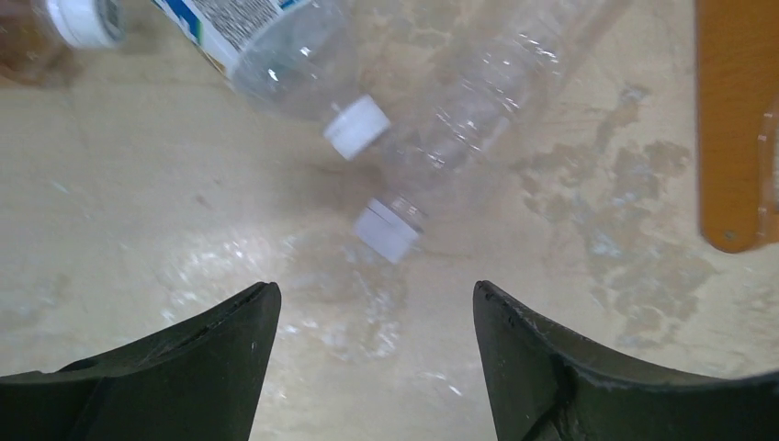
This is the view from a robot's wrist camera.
Query: In a right-to-left scan of the image, is the bottle @ <512, 68> met after or before the midpoint?
Result: Before
Query: If the arm reached for the image centre instead of the bottle @ <512, 68>, which way would it need to shift to reach the bottle @ <512, 68>, left or right?
Result: Right
